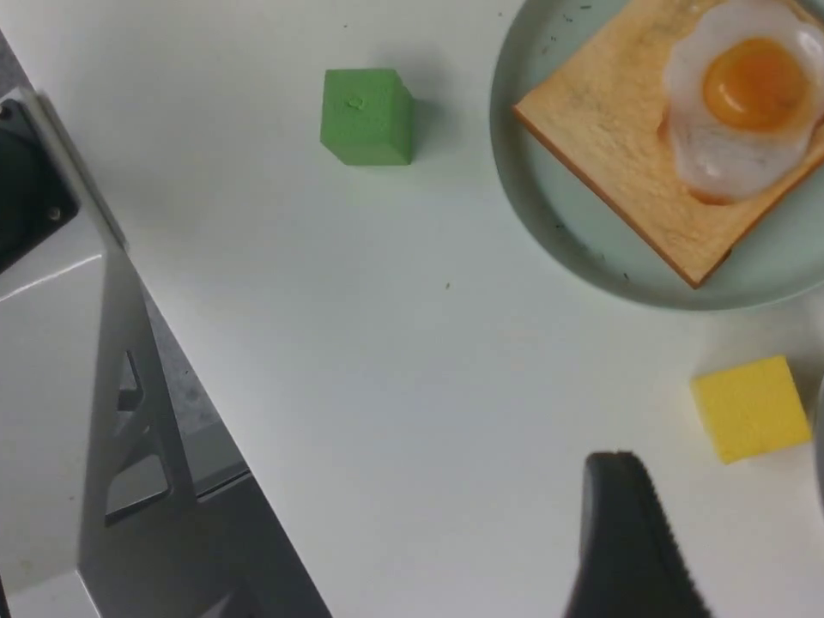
Q: If the green block seen at column 365, row 99 should be pushed toward the yellow block seen at column 747, row 396, do the fingers go on its left or right side in the camera image?
A: Left.
Q: Does the yellow block seen at column 747, row 396 appear somewhere other than left of the photo's centre?
A: Yes.
Q: Measuring in pixels up from the bottom edge of the photo, is the green block seen at column 365, row 99 at a greater height than the yellow block seen at column 747, row 396?
A: Yes.
